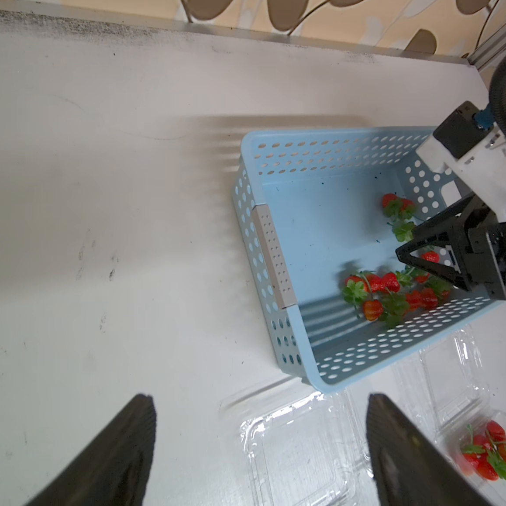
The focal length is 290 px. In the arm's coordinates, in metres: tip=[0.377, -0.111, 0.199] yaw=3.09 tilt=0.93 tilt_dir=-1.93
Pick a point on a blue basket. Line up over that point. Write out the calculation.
Blue basket: at (313, 179)
Going straight down, the gripper lands at: (180, 385)
Error right in the picture ≈ 0.142 m
Error up in the picture ≈ 0.225 m
Picture right, in the arm's axes = (cos(yaw), sin(yaw)) = (cos(3.09), sin(3.09)) = (-0.999, 0.052)
Picture up, in the arm's axes = (-sin(yaw), cos(yaw)) = (-0.052, -0.999)
Move = error right × picture right + error up × picture up = 0.142 × (-0.999, 0.052) + 0.225 × (-0.052, -0.999) = (-0.154, -0.217) m
New position = tip + move = (0.377, -0.111) + (-0.154, -0.217) = (0.223, -0.328) m
Length of the move = √((-0.154)² + (-0.217)²) = 0.266 m
Lined up before moving (within 0.02 m)? 0.266 ≥ 0.02, so no
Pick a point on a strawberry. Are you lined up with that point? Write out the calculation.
Strawberry: at (372, 306)
Going straight down, the gripper lands at: (180, 385)
Error right in the picture ≈ 0.202 m
Error up in the picture ≈ 0.075 m
Picture right, in the arm's axes = (cos(yaw), sin(yaw)) = (cos(3.09), sin(3.09)) = (-0.999, 0.052)
Picture up, in the arm's axes = (-sin(yaw), cos(yaw)) = (-0.052, -0.999)
Move = error right × picture right + error up × picture up = 0.202 × (-0.999, 0.052) + 0.075 × (-0.052, -0.999) = (-0.206, -0.064) m
New position = tip + move = (0.377, -0.111) + (-0.206, -0.064) = (0.171, -0.175) m
Length of the move = √((-0.206)² + (-0.064)²) = 0.216 m
Lined up (within 0.02 m)? 0.216 ≥ 0.02, so no
